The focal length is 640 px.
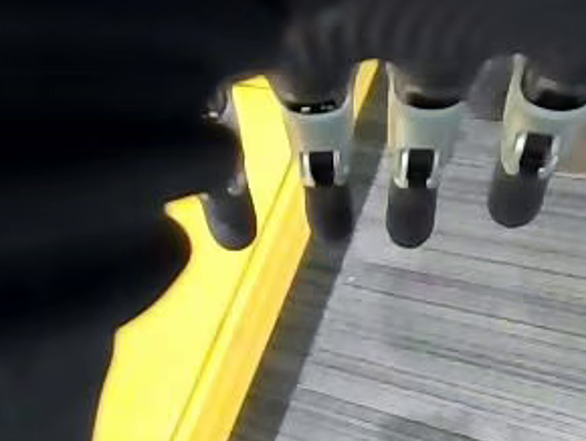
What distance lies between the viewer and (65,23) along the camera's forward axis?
55mm

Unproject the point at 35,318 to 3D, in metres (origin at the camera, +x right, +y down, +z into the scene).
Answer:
(-0.026, 0.010, 0.065)

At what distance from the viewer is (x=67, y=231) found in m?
0.063

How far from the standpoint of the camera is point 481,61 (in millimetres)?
94

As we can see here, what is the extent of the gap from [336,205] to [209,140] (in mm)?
102

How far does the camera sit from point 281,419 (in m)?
0.612

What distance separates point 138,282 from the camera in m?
0.073

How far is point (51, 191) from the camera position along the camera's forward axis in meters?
0.060

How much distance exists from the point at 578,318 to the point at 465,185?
0.583 ft

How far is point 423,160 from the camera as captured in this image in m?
0.153

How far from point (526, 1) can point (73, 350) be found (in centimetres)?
6.8

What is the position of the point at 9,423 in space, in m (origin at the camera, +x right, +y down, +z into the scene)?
(-0.031, 0.022, 0.070)

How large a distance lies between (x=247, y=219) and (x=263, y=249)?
0.854ft

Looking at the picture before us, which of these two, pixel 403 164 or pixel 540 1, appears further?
pixel 403 164

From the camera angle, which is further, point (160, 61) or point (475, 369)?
point (475, 369)

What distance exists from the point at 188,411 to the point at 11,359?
389 millimetres

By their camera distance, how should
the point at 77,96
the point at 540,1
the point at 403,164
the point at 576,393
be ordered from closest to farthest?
1. the point at 77,96
2. the point at 540,1
3. the point at 403,164
4. the point at 576,393

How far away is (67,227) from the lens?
6.3cm

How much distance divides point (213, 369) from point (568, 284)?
1.121ft

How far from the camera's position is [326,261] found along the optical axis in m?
0.668

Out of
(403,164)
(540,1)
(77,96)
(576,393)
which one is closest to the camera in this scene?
(77,96)

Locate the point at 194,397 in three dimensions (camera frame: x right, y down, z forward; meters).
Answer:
(-0.068, 0.124, 0.436)

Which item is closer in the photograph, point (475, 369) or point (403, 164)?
point (403, 164)
